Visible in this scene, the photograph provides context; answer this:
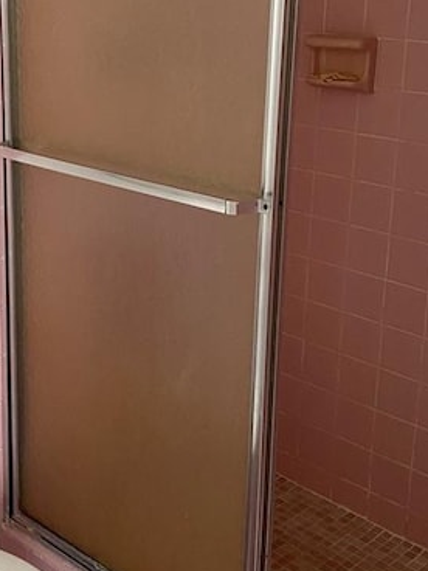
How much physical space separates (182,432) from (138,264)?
302 millimetres

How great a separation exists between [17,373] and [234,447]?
2.01 feet

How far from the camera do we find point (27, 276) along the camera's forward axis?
210 cm

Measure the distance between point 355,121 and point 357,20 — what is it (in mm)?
227

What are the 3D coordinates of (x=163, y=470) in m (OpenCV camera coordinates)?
(-0.09, 0.33, 1.92)

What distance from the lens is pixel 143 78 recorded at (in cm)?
175

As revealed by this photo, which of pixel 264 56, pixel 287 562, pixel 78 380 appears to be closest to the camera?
pixel 264 56

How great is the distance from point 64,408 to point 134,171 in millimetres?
556

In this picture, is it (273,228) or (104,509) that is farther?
(104,509)

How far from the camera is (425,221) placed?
2.37 metres

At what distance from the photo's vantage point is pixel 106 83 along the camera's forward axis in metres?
1.82

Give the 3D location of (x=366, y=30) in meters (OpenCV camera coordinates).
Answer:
(0.34, -0.57, 2.36)

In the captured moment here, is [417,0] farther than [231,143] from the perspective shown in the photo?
Yes

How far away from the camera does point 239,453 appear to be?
69.4 inches

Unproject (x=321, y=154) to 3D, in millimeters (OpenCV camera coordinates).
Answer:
(255, -313, 2529)

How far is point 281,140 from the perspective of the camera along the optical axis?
1557 mm

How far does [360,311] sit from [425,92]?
0.55 metres

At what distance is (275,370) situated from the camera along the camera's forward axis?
1.69 meters

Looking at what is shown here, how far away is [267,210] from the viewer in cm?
159

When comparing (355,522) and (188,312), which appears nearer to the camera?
(188,312)

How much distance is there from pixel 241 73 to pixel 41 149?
0.55 metres

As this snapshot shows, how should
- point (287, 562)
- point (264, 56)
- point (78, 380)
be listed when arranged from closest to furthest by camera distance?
1. point (264, 56)
2. point (78, 380)
3. point (287, 562)

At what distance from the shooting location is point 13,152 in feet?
6.55
